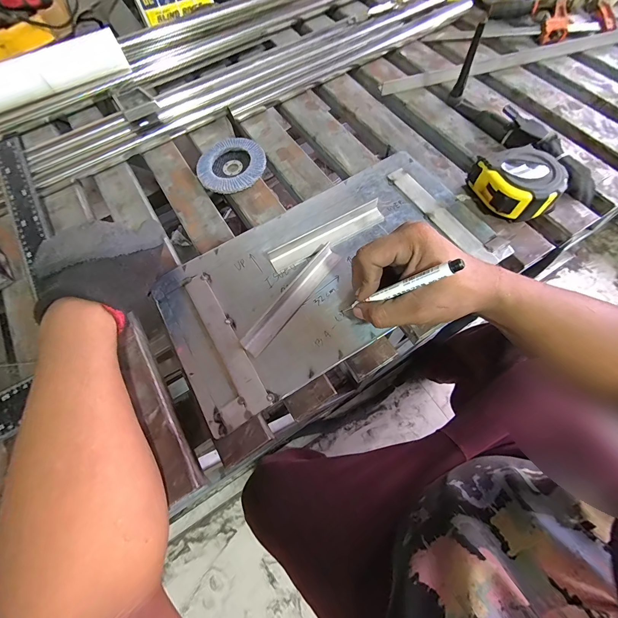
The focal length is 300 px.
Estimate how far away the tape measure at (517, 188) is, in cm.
35.8
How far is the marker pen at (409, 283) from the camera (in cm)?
27.6
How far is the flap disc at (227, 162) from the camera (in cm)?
42.6
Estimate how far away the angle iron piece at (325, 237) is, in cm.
36.1
